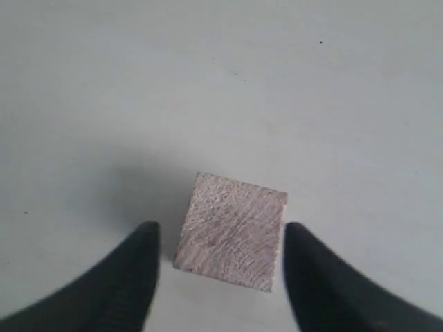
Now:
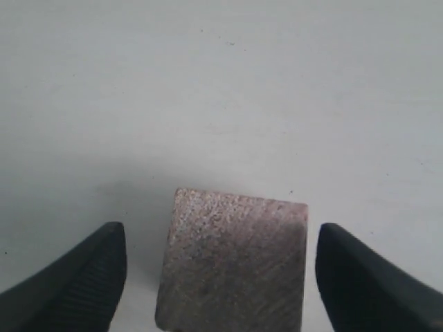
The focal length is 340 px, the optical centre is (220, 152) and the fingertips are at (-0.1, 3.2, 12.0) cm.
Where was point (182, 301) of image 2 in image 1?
[195, 249]
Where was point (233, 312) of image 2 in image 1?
[230, 259]
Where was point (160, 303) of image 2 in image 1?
[179, 250]
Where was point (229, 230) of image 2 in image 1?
[233, 205]
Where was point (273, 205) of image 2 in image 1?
[265, 191]
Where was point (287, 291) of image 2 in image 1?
[268, 248]
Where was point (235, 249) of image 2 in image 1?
[236, 217]
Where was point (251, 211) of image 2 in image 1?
[249, 194]
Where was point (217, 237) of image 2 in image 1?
[224, 208]
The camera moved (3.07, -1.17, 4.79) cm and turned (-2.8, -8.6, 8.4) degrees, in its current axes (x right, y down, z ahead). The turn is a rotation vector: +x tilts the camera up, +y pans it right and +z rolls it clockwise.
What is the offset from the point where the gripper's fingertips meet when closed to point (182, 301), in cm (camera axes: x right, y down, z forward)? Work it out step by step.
Same point in image 1: (195, 249)
Lens distortion: small
With the camera's turn undone = (195, 249) rotated by (2.8, 8.6, -8.4) degrees = (259, 230)
Parallax in x = 259 - 182 = 77 px
Pixels from centre = 259 - 220 = 39 px
Depth = (focal length * move right - pixels from centre * move ahead) / parallax = (340 * 3.07 - 39 * 4.79) / 77 = (1043.8 - 186.81) / 77 = 856.99 / 77 = 11.1 cm
Right of the camera = (x - centre x) * depth / focal length = (182 - 220) * 11.1 / 340 = -1.2 cm
Down from the camera = (y - centre y) * depth / focal length = (301 - 152) * 11.1 / 340 = 4.9 cm
Offset = (right, down, depth) - fingertips = (-1.2, 4.9, 11.1) - (-0.1, 3.2, 12.0) = (-1.1, 1.7, -0.9) cm
Between the fingers? maybe
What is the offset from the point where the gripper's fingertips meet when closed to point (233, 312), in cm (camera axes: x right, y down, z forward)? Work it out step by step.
Same point in image 1: (230, 259)
Lens distortion: small
With the camera's turn undone = (230, 259) rotated by (2.8, 8.6, -8.4) degrees = (296, 237)
Parallax in y = 237 - 312 = -75 px
Pixels from centre = 237 - 152 = 85 px
Depth = (focal length * move down - pixels from centre * move ahead) / parallax = (340 * (-1.17) - 85 * 4.79) / (-75) = (-397.8 - 407.15) / (-75) = -804.95 / (-75) = 10.7 cm
Right of the camera = (x - centre x) * depth / focal length = (233 - 220) * 10.7 / 340 = 0.4 cm
Down from the camera = (y - centre y) * depth / focal length = (312 - 152) * 10.7 / 340 = 5.0 cm
Offset = (right, down, depth) - fingertips = (0.4, 5.0, 10.7) - (-0.1, 3.2, 12.0) = (0.5, 1.8, -1.3) cm
Between the fingers? maybe
